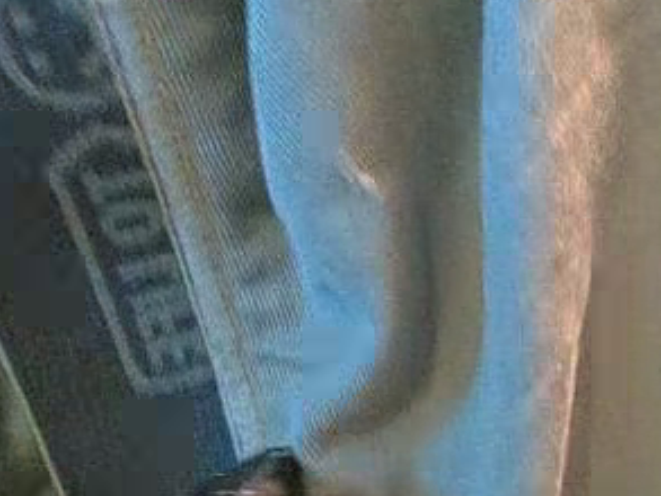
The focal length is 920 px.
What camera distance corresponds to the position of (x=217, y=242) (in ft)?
0.405

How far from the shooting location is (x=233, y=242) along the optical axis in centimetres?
12.3

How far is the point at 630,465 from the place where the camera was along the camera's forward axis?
0.374 feet

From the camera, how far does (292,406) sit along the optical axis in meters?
0.117

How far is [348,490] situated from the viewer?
4.38 inches

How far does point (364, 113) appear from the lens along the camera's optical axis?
101 millimetres

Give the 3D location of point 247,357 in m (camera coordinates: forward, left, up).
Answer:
(0.127, 0.011, -0.015)

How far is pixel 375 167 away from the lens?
0.330ft

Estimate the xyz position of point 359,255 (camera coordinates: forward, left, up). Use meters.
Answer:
(0.103, -0.003, -0.001)

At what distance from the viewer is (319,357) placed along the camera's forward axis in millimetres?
115

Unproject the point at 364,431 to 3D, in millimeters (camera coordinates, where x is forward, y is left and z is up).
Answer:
(111, -4, -23)

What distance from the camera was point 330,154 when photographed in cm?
10.2
